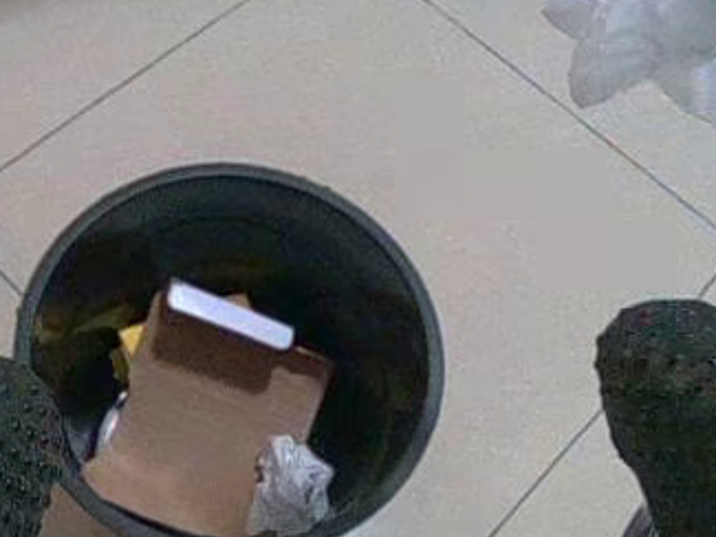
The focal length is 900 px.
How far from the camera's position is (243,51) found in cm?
92.6

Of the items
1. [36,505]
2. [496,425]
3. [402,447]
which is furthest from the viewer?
[496,425]

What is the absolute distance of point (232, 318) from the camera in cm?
59.6

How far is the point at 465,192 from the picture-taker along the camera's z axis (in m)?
0.903

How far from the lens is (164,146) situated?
0.857 meters

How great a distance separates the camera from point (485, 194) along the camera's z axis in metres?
0.906

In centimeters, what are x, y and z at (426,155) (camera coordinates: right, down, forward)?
(6.6, -11.1, 91.5)

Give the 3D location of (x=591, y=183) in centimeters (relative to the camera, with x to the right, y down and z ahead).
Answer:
(23.2, -8.3, 93.6)

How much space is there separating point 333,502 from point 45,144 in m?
0.451

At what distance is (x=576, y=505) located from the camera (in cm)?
76.2

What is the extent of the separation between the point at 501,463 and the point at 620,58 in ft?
1.754

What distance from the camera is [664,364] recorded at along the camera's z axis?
0.093 m

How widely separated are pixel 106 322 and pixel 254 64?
0.396 metres

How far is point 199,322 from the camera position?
650 millimetres

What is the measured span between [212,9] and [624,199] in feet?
1.524

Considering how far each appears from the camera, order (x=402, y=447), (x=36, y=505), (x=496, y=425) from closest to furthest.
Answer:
(x=36, y=505) < (x=402, y=447) < (x=496, y=425)

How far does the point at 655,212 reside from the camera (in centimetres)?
93.5

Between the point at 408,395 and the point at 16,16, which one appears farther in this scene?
the point at 16,16

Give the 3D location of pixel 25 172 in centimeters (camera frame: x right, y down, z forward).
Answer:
(-31.1, -8.9, 81.4)

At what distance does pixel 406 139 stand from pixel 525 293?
0.197 metres

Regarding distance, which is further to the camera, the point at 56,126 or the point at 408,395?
the point at 56,126

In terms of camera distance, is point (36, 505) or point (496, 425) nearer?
point (36, 505)

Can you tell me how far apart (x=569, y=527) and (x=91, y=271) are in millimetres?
451
